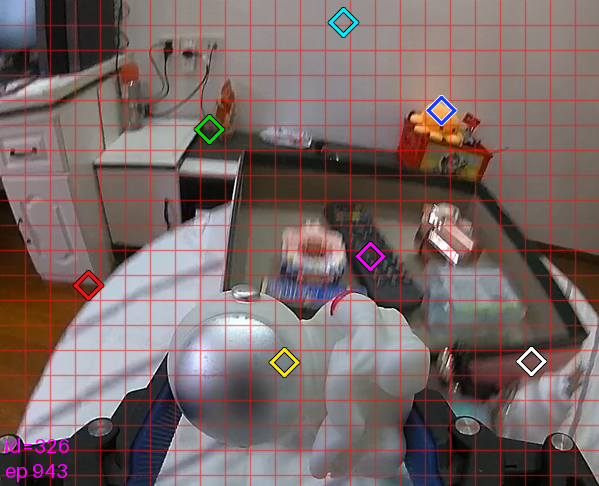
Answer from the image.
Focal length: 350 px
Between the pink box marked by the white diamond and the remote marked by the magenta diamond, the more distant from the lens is the remote.
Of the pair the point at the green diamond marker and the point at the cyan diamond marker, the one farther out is the point at the green diamond marker.
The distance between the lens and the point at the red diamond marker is 113.3 cm.
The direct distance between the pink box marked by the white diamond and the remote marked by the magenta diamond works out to 16.0 cm.
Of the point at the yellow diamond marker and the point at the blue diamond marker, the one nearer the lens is the point at the yellow diamond marker.
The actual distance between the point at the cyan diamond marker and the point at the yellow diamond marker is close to 133.5 cm.
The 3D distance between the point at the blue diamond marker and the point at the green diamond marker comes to 90.3 cm.
